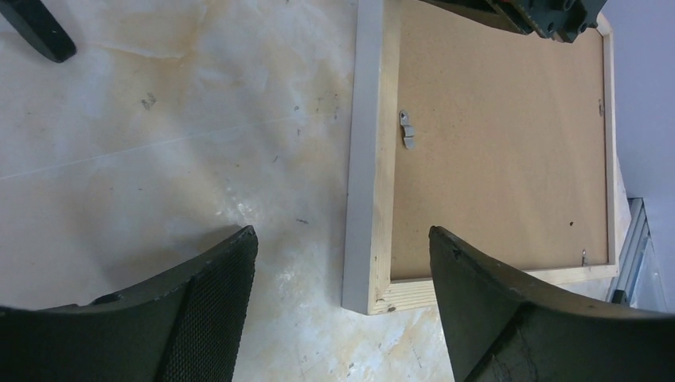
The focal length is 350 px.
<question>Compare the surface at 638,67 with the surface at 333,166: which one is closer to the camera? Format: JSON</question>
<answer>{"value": "surface at 333,166"}</answer>
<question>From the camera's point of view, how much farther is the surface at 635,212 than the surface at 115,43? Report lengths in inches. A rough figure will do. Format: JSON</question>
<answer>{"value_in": 18}</answer>
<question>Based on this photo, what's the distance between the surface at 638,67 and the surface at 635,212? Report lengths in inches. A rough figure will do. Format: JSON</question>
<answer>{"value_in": 10}</answer>
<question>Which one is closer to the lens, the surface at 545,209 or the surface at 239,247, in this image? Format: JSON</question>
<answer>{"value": "surface at 239,247"}</answer>
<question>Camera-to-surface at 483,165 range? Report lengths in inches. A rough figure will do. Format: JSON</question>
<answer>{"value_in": 10}</answer>
